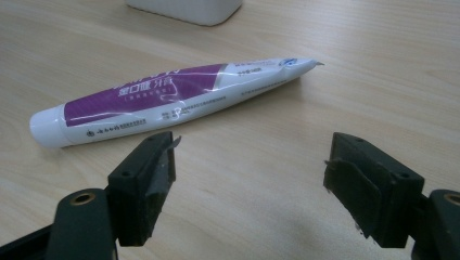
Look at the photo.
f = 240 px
(1) Hey, how wide's the purple-and-white toothpaste tube?
Solution: Around 3.6 centimetres
(2) How long is the purple-and-white toothpaste tube in reality?
Solution: Around 18.8 centimetres
(3) What is the distance between the camera and the purple-and-white toothpaste tube?
Solution: Around 15.9 centimetres
